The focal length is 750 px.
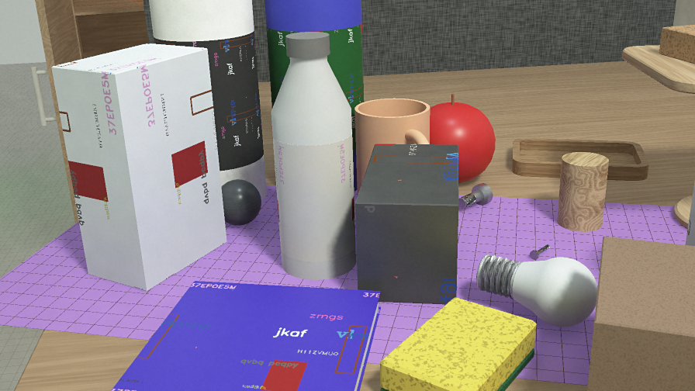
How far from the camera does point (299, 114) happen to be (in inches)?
20.05

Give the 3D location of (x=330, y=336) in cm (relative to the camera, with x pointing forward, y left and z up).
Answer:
(45.6, 1.0, -8.6)

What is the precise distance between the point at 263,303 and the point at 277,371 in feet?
0.261

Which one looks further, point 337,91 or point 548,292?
point 337,91

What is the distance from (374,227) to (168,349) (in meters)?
0.152

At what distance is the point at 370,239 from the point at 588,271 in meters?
0.141

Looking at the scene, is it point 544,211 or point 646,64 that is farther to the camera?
point 544,211

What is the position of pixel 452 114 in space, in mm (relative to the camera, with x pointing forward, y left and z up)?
(694, -97, 75)

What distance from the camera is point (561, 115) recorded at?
94.1 cm

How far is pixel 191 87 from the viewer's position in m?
0.552

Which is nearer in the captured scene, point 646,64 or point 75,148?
point 75,148

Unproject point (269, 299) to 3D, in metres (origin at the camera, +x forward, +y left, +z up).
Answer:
(0.502, 0.052, -0.069)

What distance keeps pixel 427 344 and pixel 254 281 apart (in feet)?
0.571

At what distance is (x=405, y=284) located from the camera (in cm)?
51.1

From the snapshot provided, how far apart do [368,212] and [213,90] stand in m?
0.217

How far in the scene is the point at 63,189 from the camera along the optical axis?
2.632 metres

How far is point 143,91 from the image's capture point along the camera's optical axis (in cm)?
51.0

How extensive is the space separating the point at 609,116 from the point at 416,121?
390 mm

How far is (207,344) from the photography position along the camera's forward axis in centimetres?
45.3

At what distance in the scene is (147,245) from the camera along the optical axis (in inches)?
21.14

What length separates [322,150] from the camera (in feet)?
1.696

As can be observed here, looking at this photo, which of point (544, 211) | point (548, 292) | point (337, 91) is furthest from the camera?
point (544, 211)

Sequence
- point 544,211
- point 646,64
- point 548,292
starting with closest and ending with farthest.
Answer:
point 548,292 < point 646,64 < point 544,211
